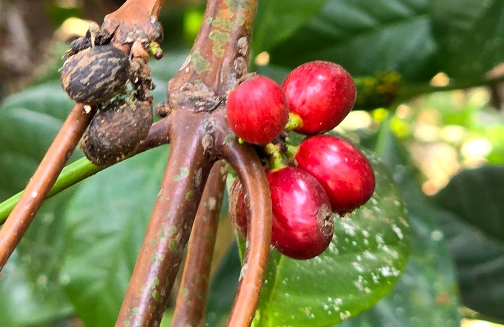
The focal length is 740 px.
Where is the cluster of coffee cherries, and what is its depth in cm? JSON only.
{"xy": [304, 163], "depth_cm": 13.7}
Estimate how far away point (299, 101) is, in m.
0.14
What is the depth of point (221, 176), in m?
0.15
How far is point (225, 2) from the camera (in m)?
0.15
